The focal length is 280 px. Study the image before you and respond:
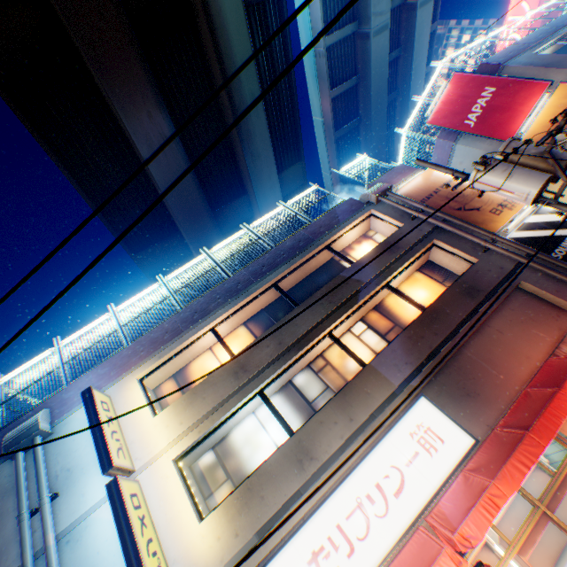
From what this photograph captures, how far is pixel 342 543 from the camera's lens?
6012 mm

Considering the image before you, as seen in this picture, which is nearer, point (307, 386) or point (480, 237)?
point (307, 386)

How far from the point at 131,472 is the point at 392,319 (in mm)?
9016

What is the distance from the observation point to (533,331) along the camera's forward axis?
27.0ft

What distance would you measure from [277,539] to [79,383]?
7738 millimetres

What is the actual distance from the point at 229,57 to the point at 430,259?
55.5 feet

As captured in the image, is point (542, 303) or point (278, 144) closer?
point (542, 303)

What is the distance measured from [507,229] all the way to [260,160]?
17.7m

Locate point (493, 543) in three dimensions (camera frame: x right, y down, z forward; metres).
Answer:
(4.80, 5.93, 6.46)

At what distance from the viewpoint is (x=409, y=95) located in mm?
27672

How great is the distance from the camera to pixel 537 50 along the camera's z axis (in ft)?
46.5

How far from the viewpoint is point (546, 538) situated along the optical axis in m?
6.69

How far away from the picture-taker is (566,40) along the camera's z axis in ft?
48.0

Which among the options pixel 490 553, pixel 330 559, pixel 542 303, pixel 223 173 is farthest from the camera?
pixel 223 173

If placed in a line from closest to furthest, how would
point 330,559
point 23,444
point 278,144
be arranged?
point 330,559
point 23,444
point 278,144

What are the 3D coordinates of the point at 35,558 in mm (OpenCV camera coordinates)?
(-5718, 6353, 6547)

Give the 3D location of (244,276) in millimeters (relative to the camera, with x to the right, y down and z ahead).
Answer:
(-1564, -264, 11250)

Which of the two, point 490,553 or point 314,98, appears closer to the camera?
point 490,553

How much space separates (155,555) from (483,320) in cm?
1005

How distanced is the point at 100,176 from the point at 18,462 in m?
16.1

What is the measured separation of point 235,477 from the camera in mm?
7816

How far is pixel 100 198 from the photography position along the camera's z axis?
18.8 metres

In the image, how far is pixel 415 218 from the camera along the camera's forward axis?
461 inches
